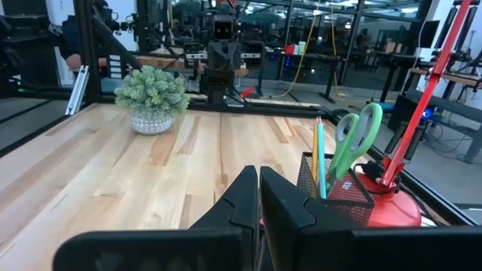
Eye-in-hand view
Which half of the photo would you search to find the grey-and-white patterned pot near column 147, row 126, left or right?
Left
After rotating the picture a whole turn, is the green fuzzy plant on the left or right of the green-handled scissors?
Left
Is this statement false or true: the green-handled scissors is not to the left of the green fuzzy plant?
True
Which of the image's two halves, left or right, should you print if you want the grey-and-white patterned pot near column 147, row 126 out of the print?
Right
